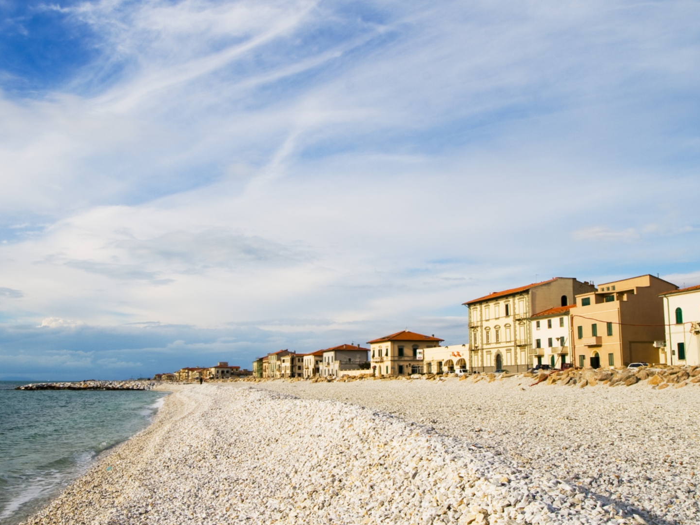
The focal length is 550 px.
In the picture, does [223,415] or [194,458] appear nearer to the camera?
[194,458]

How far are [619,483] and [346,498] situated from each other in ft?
16.8

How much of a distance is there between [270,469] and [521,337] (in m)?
47.6

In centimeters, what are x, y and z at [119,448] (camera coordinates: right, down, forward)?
(-1070, 867, 2517)

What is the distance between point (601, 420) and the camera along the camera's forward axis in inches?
683

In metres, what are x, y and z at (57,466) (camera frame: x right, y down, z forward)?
(-11.40, 7.98, 21.14)

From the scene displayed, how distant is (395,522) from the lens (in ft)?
29.2

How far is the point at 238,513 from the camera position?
37.9 feet

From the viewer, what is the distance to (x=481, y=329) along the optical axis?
65217 mm

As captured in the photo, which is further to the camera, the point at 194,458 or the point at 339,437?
the point at 194,458

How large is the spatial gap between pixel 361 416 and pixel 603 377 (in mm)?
18133

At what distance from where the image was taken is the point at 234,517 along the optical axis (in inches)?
444

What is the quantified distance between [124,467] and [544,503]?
16442mm

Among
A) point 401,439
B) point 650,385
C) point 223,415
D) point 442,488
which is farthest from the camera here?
point 223,415

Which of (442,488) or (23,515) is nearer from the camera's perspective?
(442,488)

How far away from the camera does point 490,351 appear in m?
62.7

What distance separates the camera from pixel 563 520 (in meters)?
7.01

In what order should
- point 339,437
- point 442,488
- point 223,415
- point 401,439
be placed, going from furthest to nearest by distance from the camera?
point 223,415 > point 339,437 > point 401,439 > point 442,488

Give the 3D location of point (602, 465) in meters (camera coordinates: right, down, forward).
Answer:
(5.25, 4.23, 11.20)

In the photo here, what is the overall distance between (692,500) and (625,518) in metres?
2.90

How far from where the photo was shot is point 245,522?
35.6 ft

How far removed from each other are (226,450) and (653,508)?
14.4 metres

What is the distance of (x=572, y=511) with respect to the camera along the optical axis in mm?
7297
